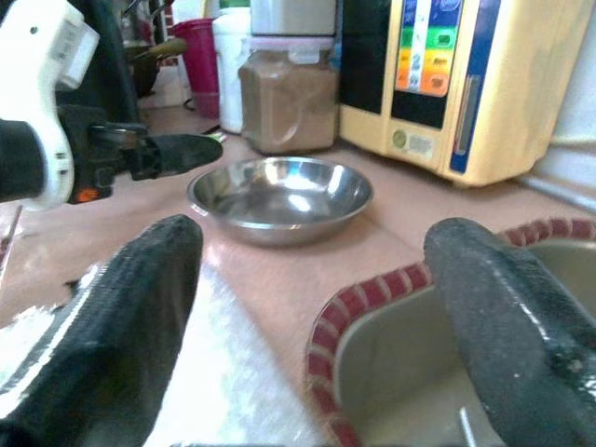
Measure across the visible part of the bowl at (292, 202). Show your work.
Physical size ≈ 14.4 cm
Edges: (190, 202), (370, 202)
Apparent size = 370 − 190 = 180 px
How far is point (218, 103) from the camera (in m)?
0.660
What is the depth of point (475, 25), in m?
0.310
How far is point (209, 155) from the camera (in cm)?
35.5
